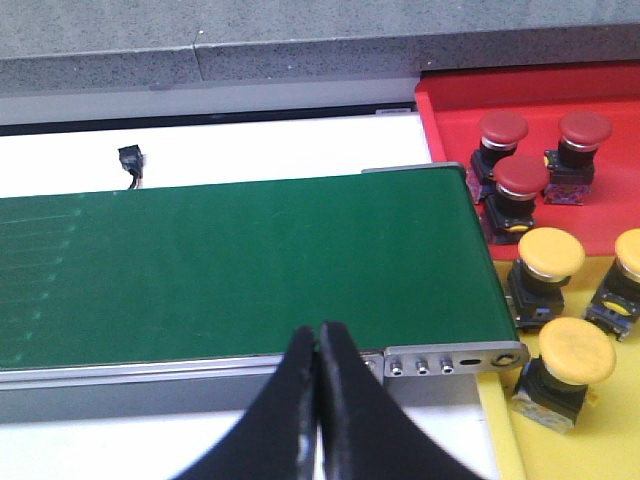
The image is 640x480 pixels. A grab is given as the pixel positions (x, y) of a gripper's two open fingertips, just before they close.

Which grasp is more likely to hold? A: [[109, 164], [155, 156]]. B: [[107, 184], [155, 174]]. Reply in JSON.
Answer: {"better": "A", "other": "misses"}

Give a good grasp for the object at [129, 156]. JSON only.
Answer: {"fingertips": [[110, 167], [154, 158]]}

